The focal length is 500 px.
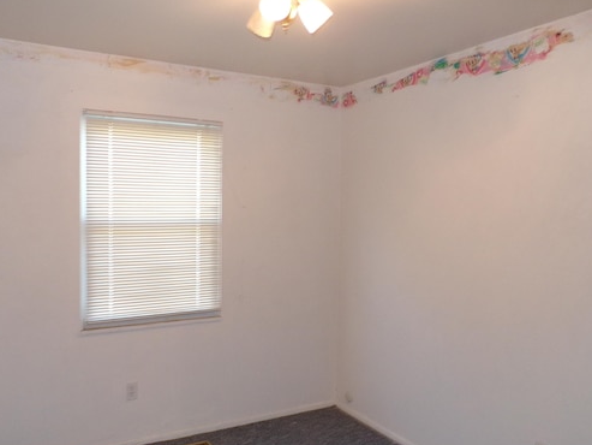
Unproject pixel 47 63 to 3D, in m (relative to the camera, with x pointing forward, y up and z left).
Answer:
(2.69, 0.89, 1.39)

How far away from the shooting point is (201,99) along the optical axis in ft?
10.4

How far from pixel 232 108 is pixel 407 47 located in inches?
45.8

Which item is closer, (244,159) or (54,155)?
(54,155)

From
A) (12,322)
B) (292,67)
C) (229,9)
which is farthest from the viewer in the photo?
(292,67)

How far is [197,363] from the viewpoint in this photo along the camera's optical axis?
10.6ft

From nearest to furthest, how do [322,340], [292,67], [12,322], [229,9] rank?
[229,9], [12,322], [292,67], [322,340]

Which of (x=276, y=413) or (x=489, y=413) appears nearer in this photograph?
(x=489, y=413)

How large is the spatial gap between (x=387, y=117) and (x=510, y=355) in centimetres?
164

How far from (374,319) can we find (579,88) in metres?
1.85

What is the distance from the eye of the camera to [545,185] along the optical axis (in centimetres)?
247

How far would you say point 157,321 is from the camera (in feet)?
10.1

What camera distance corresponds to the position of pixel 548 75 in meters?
2.46

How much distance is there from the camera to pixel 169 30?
97.1 inches

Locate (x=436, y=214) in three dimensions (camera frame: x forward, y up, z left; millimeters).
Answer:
(3027, 46, -832)

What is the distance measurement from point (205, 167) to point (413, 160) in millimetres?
1323

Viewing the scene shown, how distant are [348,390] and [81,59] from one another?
2856mm

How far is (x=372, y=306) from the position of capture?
3.48m

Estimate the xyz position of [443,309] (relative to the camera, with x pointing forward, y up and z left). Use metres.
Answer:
(2.97, -0.51, -0.86)

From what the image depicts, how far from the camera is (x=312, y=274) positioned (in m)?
3.66

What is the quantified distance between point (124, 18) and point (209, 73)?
93 centimetres

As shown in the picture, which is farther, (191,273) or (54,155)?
(191,273)

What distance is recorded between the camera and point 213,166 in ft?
10.7
